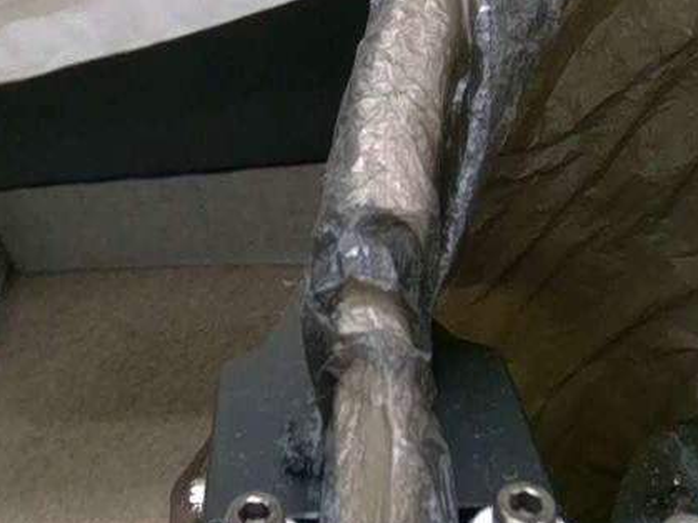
pixel x=192, y=12 z distance from camera: 40.6 cm
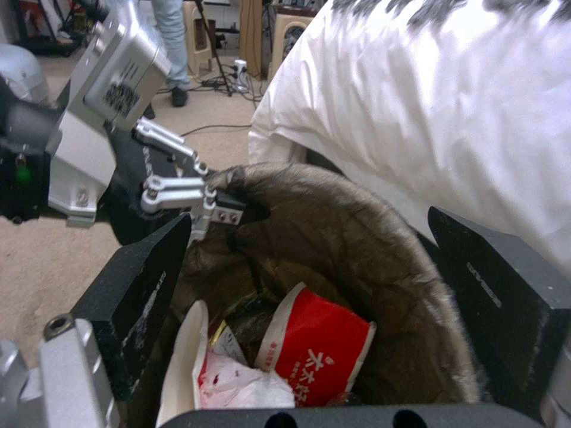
pixel x=34, y=335 z distance from camera: 63.1 cm
